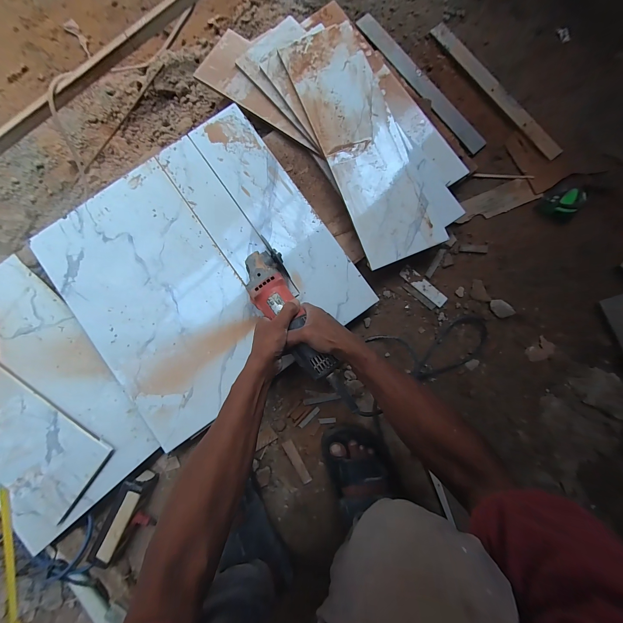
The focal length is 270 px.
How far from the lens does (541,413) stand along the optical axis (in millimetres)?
533

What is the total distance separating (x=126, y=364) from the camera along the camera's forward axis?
50.8cm

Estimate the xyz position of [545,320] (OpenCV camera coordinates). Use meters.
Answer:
(0.494, 0.019, 0.562)

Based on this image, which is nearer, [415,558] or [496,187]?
[415,558]

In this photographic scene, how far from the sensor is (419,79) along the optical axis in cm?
58.9

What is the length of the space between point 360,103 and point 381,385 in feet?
1.786

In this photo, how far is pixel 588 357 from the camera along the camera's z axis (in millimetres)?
551

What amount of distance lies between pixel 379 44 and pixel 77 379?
97.0cm

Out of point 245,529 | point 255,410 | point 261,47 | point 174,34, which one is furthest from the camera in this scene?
point 174,34

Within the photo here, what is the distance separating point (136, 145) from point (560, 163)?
100.6 cm

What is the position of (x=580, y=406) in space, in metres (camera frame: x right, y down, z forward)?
(0.534, 0.189, 0.529)

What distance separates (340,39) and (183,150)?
39.4 centimetres

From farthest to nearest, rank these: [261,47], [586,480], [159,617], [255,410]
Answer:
1. [261,47]
2. [586,480]
3. [255,410]
4. [159,617]

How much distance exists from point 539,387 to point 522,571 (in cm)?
47.0

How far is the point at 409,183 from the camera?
1.686 ft

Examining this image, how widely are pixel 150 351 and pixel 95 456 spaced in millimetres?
218

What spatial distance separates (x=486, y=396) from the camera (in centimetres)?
52.6

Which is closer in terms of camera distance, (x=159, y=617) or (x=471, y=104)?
(x=159, y=617)

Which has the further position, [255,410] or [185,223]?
[185,223]

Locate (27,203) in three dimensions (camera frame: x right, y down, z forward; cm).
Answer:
(-77.1, -29.3, 72.4)

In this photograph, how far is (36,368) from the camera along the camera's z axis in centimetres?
52.4

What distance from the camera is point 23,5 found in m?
0.801

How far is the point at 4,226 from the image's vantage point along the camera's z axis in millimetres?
656
